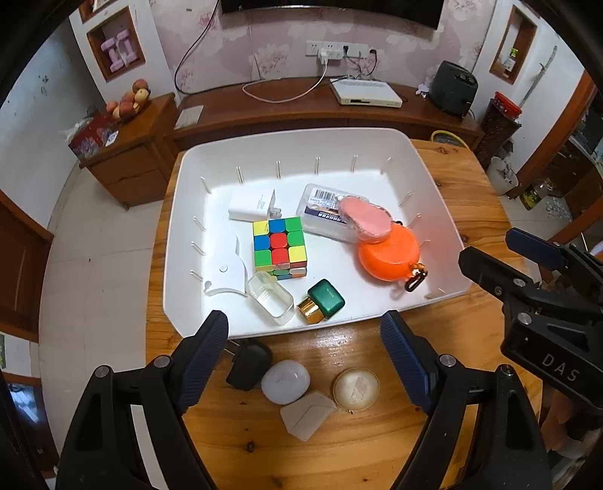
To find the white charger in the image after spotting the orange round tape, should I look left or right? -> Left.
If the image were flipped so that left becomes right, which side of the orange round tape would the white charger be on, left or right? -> Right.
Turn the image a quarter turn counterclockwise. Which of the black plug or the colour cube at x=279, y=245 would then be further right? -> The black plug.
